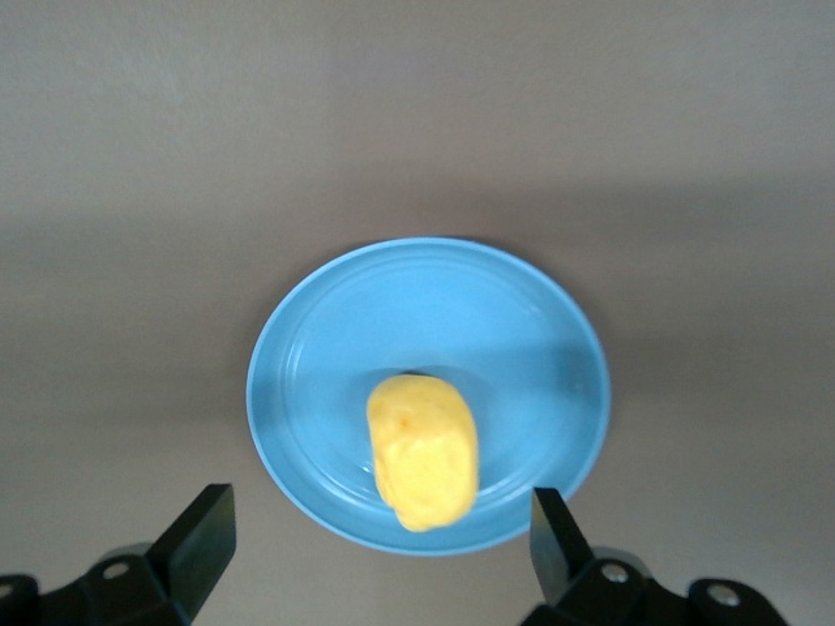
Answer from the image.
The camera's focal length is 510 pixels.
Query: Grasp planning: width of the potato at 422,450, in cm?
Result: 5.5 cm
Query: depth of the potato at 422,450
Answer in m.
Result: 0.259 m
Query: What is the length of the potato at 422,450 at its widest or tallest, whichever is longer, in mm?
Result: 83 mm
